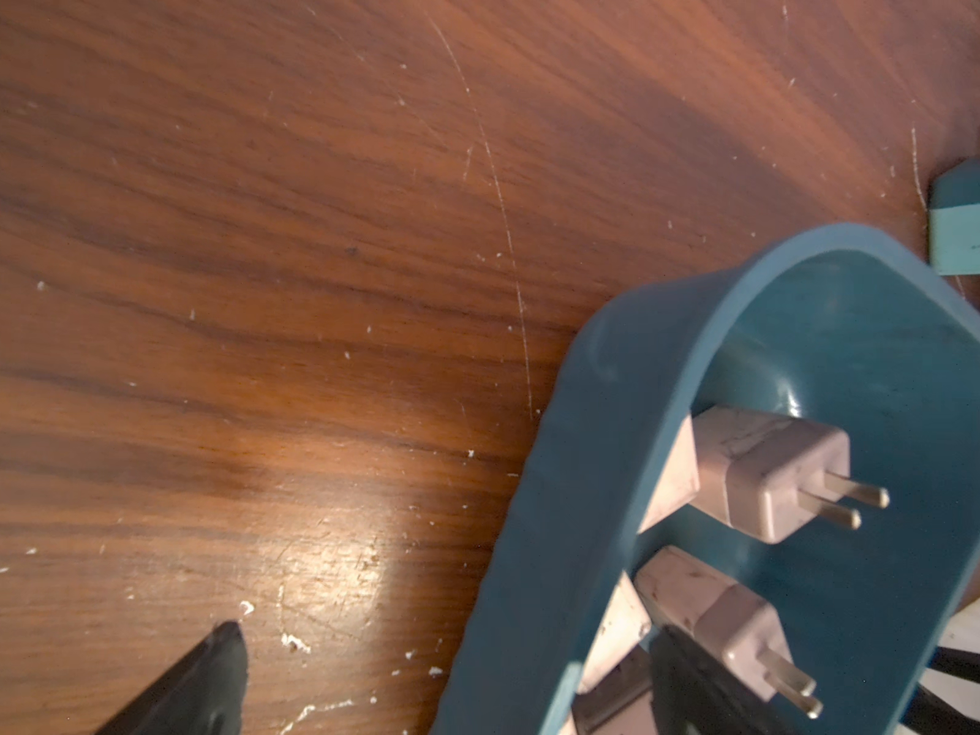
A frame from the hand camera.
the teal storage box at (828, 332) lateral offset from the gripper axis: 5 inches right.
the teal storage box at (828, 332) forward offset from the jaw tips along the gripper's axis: 3 inches.
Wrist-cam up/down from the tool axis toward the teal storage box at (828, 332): Up.
